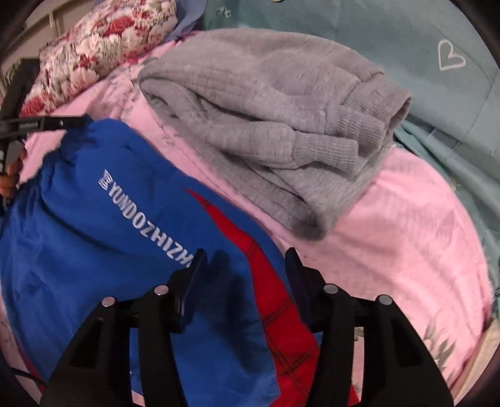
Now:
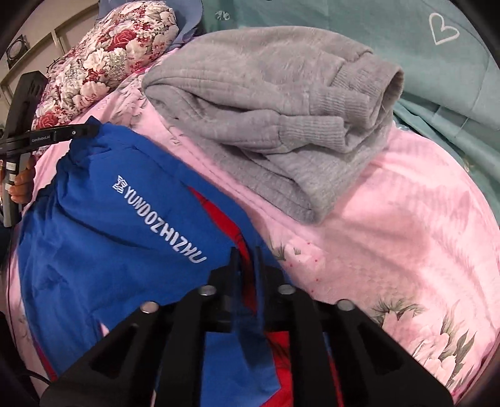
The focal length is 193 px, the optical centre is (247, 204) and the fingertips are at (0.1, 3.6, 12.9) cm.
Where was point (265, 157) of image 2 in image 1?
[271, 171]
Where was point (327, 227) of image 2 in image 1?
[325, 242]
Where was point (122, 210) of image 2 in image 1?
[107, 210]
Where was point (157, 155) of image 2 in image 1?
[153, 158]
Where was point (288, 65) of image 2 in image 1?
[300, 76]
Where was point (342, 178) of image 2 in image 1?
[347, 198]
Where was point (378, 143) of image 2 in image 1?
[379, 163]
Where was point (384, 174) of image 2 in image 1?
[378, 191]
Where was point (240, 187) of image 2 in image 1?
[239, 197]
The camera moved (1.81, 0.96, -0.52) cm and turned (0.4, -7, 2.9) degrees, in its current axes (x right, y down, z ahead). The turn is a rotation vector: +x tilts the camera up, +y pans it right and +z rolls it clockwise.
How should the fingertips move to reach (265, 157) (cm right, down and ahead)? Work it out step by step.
In image 1: (271, 171)
Lens distortion: small
Corrected for the turn = (271, 171) rotated by (-0.4, 7, -2.9) degrees = (294, 170)
Parallax in x = 294 - 265 = 29 px
Pixels from centre = 294 - 247 = 47 px
Depth = (focal length * move right - pixels from centre * move ahead) / parallax = (193 * 1.81 - 47 * (-0.52)) / 29 = (349.33 - (-24.44)) / 29 = 373.77 / 29 = 12.9 cm
Right of the camera = (x - centre x) * depth / focal length = (265 - 247) * 12.9 / 193 = 1.2 cm
Down from the camera = (y - centre y) * depth / focal length = (157 - 204) * 12.9 / 193 = -3.1 cm
From the fingertips = (right, down, depth) - fingertips = (1.2, -3.1, 12.9) - (0.1, 3.6, 12.9) = (1.1, -6.7, 0.0) cm
Between the fingers? no
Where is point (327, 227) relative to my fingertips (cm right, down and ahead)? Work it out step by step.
In image 1: (325, 242)
Lens distortion: small
Corrected for the turn = (325, 242) rotated by (-0.4, 7, -2.9) degrees = (356, 241)
Parallax in x = 356 - 327 = 29 px
Pixels from centre = 356 - 247 = 109 px
Depth = (focal length * move right - pixels from centre * move ahead) / parallax = (193 * 1.81 - 109 * (-0.52)) / 29 = (349.33 - (-56.68)) / 29 = 406.01 / 29 = 14.0 cm
Right of the camera ~ 6.3 cm
Down from the camera ~ 1.8 cm
From the fingertips = (right, down, depth) - fingertips = (6.3, 1.8, 14.0) - (0.1, 3.6, 12.9) = (6.2, -1.8, 1.1) cm
Between the fingers? no
